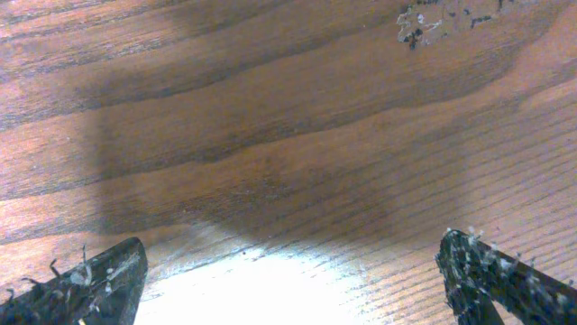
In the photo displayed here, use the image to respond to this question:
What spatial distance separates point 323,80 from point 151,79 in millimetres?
61

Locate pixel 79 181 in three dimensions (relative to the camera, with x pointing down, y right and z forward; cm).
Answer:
(0.7, -7.3, 10.2)

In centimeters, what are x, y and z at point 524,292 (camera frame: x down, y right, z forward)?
(2.8, 5.1, 6.2)

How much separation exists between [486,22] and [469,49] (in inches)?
0.49

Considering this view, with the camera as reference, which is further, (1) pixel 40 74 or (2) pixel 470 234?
(2) pixel 470 234

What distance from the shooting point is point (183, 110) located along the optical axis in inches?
4.08

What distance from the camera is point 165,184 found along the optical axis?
10.5 cm

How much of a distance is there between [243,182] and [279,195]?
14 mm

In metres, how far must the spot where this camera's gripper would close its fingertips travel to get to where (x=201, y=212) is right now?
0.037

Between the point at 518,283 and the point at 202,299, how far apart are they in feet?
0.322

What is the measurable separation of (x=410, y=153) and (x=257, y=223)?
0.065m

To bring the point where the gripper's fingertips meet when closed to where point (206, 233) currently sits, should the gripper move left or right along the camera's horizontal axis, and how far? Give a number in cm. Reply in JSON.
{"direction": "left", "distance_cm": 2.9}

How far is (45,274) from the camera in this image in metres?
0.103

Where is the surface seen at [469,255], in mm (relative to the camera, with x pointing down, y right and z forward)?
(26, 50, 79)

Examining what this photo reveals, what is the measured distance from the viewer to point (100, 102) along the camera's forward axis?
0.330 feet

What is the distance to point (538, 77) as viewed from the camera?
4.60 inches

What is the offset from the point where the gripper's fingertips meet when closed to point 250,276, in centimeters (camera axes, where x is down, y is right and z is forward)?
(0.9, -1.3, 1.7)

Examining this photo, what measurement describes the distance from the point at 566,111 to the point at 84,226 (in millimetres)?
193

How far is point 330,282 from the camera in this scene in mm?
115

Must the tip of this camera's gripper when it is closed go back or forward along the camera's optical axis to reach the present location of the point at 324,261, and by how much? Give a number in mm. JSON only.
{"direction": "forward", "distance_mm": 19}

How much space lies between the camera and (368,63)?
109 mm

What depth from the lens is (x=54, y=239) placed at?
10.3 centimetres

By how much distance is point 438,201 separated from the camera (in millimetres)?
117
